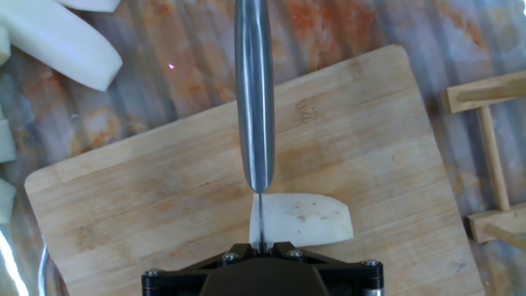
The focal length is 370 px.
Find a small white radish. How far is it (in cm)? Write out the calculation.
Pixel: (8, 190)
Edges: (8, 182), (8, 223)
Size in pixels = 223 - 182 = 41 px
Actual size: about 3.5 cm
Depth = focal length * actual size / size in pixels = 370 * 3.5 / 41 = 31.6 cm
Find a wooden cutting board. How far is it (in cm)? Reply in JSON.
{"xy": [141, 204], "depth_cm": 31.6}
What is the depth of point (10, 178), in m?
0.33
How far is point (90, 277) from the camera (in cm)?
32.0
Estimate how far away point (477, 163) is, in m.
0.33
